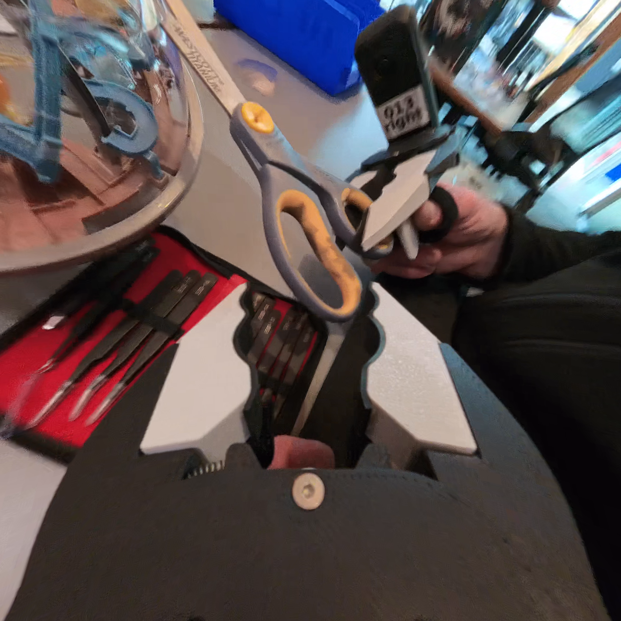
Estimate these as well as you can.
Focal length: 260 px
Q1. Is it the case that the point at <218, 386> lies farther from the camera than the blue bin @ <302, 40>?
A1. No.

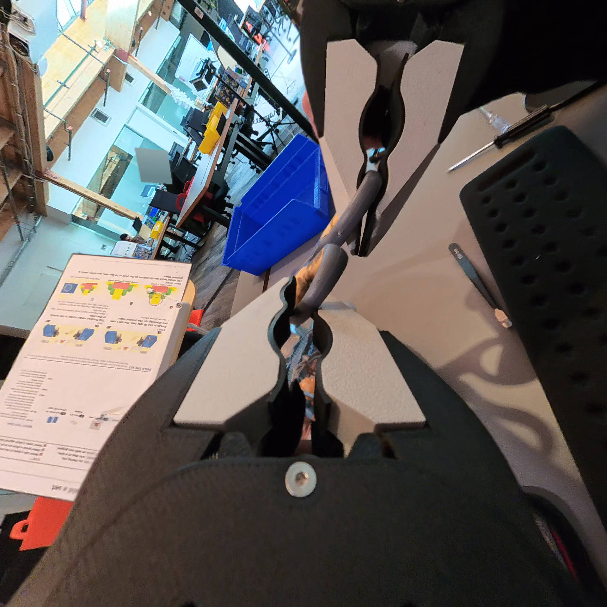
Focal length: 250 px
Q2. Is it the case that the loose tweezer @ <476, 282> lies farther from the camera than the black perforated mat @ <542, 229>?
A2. Yes.

